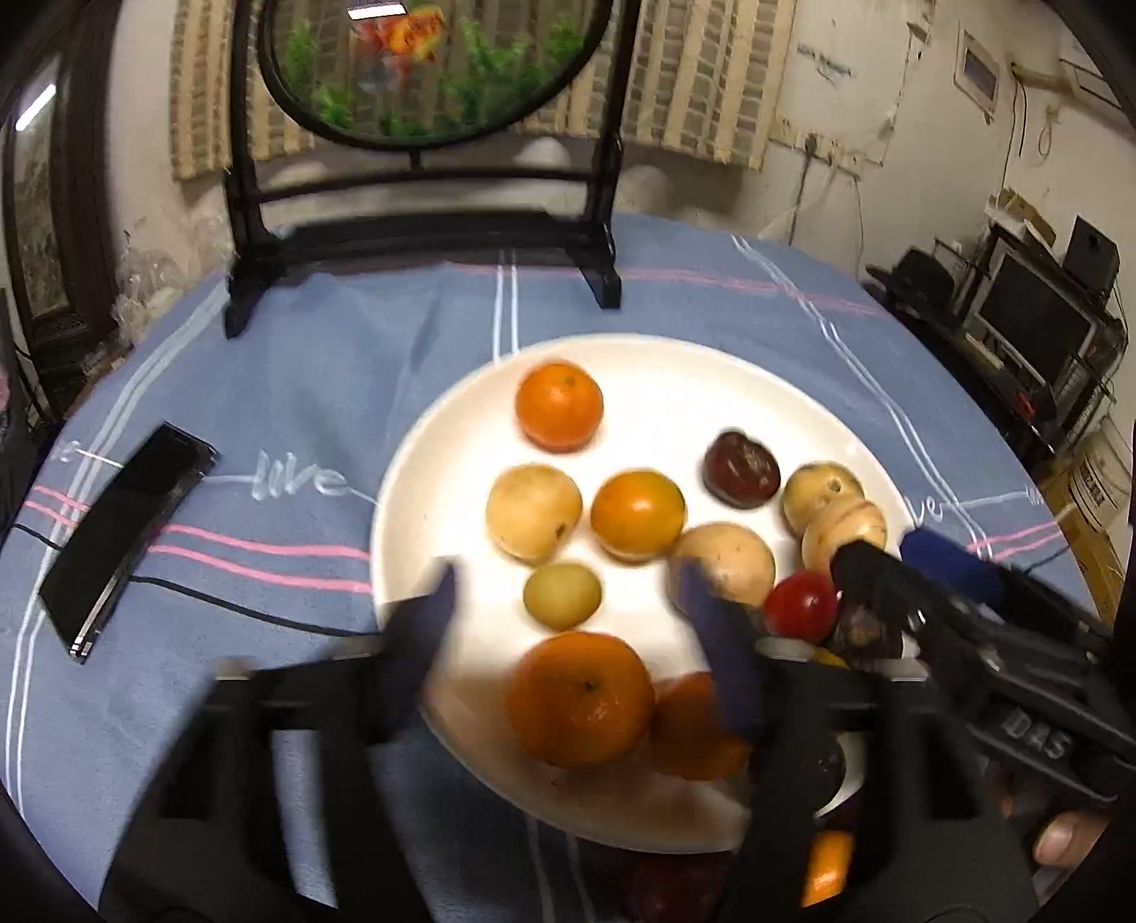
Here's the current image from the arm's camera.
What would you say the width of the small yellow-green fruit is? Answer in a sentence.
The physical width of the small yellow-green fruit comes out to 1.0 inches.
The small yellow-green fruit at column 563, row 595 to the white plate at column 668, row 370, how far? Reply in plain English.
Straight-line distance, the small yellow-green fruit to the white plate: 6.2 inches.
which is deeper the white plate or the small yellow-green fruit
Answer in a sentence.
Between the white plate and the small yellow-green fruit, the more distant from the lens is the white plate.
